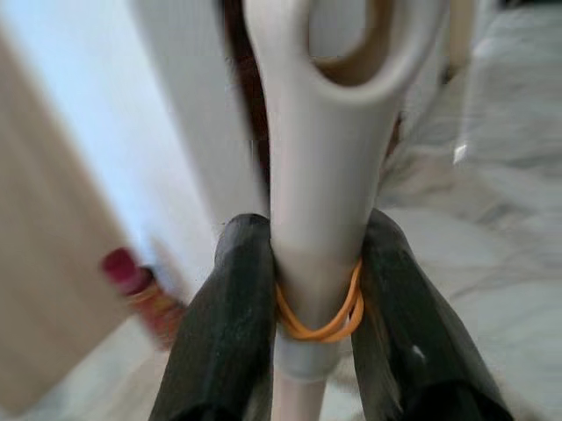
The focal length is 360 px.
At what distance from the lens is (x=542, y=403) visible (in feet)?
2.51

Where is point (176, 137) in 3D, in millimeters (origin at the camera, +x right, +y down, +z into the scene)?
(-180, -122, 603)

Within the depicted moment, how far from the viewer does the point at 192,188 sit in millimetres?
680

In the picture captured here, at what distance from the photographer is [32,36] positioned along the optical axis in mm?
746

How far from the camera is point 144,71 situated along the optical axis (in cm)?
54.5

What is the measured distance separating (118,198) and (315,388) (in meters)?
0.88

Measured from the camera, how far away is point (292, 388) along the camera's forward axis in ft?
0.34

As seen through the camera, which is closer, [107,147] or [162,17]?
[162,17]

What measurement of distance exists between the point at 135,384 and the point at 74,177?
0.55m

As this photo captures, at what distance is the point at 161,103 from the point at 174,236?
1.141 ft

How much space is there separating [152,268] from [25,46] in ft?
1.85

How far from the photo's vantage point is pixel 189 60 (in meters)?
0.56

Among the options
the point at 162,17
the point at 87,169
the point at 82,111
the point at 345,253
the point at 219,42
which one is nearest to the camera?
the point at 345,253

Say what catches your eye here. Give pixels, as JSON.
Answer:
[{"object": "broom handle", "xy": [326, 175]}]

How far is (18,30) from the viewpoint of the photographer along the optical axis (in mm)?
761

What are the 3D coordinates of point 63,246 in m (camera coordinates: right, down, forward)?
(-0.550, 0.094, 0.896)

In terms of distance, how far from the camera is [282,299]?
79mm

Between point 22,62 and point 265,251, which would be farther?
point 22,62
